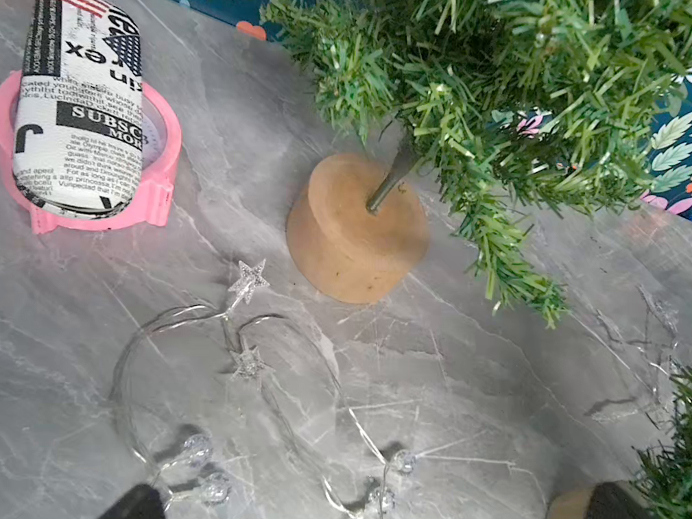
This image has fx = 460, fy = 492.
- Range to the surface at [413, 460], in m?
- About 0.329 meters.
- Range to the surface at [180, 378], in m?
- About 0.293 meters.
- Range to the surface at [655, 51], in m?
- About 0.184 meters.
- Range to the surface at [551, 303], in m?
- About 0.236 meters.
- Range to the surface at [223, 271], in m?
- About 0.341 meters.
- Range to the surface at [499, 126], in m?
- About 0.232 meters.
